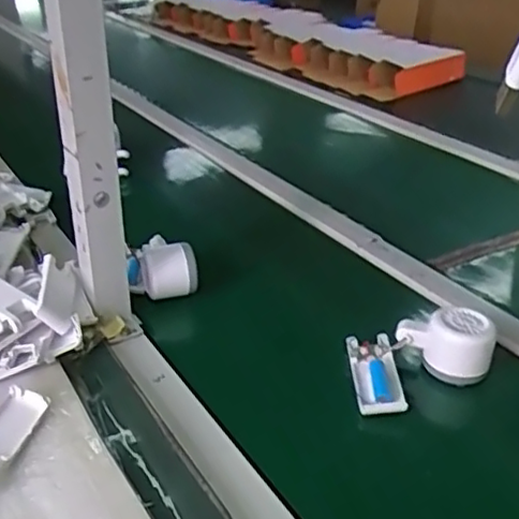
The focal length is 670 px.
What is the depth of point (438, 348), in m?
0.58
